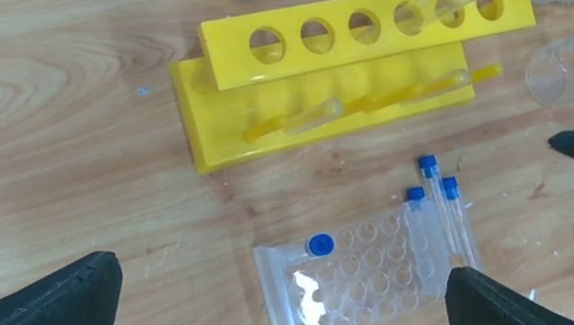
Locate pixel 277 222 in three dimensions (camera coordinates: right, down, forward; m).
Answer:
(-0.007, 0.044, 0.412)

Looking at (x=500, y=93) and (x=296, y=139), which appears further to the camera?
(x=500, y=93)

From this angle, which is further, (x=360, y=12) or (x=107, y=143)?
(x=107, y=143)

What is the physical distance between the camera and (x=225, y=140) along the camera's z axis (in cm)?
39.0

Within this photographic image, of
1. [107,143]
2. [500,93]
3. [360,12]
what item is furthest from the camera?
[500,93]

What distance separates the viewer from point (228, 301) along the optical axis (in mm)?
394

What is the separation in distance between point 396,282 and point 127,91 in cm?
23.3

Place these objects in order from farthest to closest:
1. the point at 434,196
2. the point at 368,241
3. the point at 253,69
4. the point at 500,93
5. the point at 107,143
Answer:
the point at 500,93
the point at 434,196
the point at 368,241
the point at 107,143
the point at 253,69

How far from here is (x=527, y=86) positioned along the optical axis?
1.650 ft

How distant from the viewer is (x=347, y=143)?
438 millimetres

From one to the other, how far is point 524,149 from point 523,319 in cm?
42.8

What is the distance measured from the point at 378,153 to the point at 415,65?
7.3cm

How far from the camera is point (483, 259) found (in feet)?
1.541

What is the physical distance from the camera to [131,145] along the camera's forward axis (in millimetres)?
382

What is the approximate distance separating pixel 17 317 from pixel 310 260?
301 millimetres

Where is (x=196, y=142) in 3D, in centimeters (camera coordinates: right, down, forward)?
(-6.1, -1.3, 38.7)

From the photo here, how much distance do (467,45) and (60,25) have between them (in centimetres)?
31.9

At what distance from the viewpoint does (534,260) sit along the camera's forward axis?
48.9cm

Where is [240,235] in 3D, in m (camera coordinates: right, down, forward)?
(-0.033, 0.052, 0.402)

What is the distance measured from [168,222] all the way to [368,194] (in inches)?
6.04

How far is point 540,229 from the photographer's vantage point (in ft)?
1.620

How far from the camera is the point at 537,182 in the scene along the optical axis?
0.497 meters

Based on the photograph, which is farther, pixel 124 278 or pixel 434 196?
pixel 434 196
